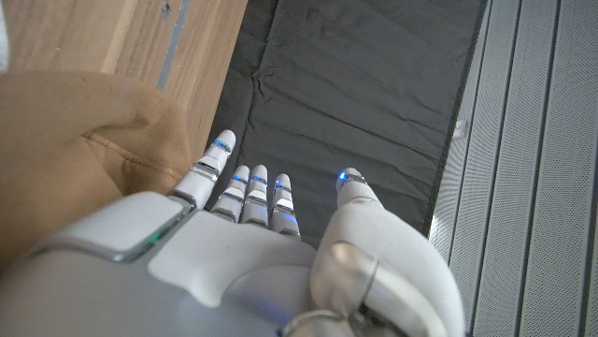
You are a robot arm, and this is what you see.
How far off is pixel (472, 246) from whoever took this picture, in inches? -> Roughly 51.4 in.
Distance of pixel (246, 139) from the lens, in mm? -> Roughly 618 mm.
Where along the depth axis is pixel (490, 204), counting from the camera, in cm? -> Roughly 127.3 cm.
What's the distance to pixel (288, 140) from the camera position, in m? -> Roughly 0.666 m.
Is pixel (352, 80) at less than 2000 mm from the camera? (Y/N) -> Y.
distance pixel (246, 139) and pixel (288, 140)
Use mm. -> Roughly 133 mm.
